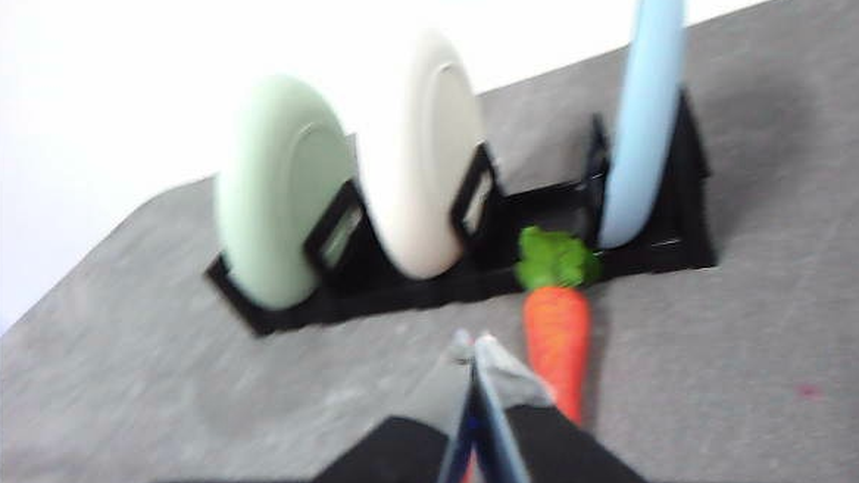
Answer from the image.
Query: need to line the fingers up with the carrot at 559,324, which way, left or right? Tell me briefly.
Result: Right, no doubt.
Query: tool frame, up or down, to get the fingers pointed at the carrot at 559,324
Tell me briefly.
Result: Move the gripper down.
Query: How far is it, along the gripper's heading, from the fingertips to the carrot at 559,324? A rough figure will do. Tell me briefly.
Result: The carrot at 559,324: 23 centimeters.
